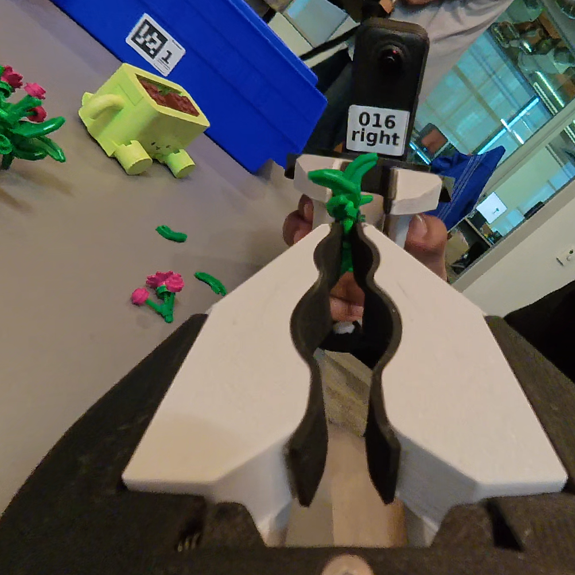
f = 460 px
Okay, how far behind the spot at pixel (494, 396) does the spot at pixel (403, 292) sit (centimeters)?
2.5 cm

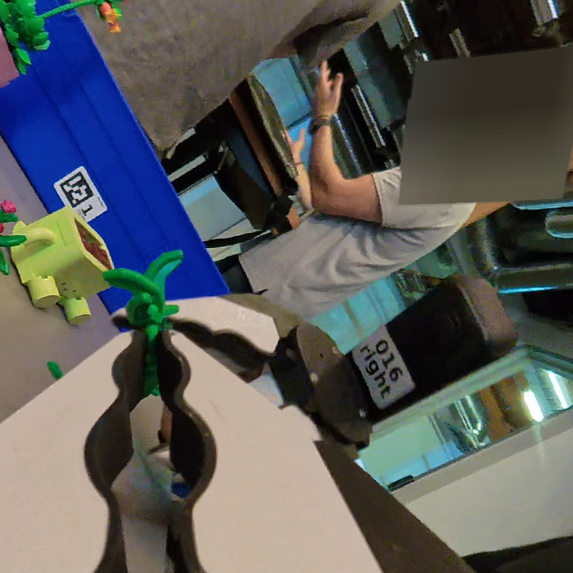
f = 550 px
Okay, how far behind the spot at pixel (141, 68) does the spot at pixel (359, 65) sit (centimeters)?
456.4 cm

